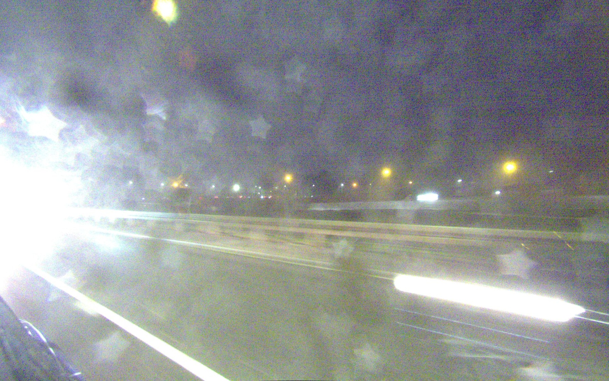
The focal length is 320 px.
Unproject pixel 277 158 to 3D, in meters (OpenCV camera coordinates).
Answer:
(-1.59, -2.13, 22.31)

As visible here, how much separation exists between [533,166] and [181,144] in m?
12.2

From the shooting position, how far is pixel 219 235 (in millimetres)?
10125

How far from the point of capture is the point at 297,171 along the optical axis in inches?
866

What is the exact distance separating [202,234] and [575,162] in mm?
12315

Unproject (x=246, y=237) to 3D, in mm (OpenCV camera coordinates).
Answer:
(-1661, 1482, 9956)

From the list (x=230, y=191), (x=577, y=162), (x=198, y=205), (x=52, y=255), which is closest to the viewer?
(x=52, y=255)

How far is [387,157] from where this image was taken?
12811 millimetres

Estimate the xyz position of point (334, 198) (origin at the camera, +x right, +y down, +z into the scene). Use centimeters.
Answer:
(140, 37, 1273)

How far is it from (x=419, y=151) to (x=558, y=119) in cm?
471

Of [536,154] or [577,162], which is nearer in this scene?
[577,162]

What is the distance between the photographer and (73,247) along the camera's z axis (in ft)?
30.4

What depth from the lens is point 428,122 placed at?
511 inches

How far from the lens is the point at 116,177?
5502 cm

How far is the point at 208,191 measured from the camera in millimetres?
17678

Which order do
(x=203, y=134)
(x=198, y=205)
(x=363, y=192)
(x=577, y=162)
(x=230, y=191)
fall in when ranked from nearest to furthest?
(x=203, y=134) < (x=577, y=162) < (x=363, y=192) < (x=230, y=191) < (x=198, y=205)

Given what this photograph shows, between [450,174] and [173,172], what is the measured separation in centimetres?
2192

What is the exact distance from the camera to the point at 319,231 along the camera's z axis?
7.05m

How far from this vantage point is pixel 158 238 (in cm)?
1061

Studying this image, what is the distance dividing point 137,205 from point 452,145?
78.4 ft

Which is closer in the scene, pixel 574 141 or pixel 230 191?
pixel 574 141

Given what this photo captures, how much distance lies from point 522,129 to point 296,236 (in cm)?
827

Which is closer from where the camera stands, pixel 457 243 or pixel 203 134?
pixel 203 134
